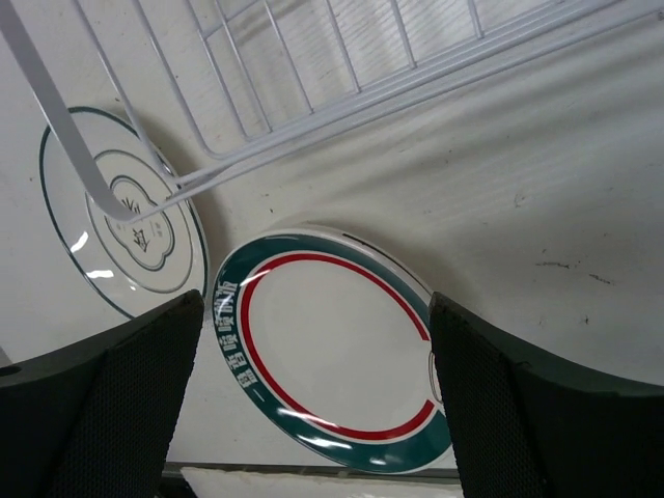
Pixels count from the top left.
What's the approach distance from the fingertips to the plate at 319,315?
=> around 70 mm
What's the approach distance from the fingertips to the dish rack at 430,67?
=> around 117 mm
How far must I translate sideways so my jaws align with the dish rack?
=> right 54 mm
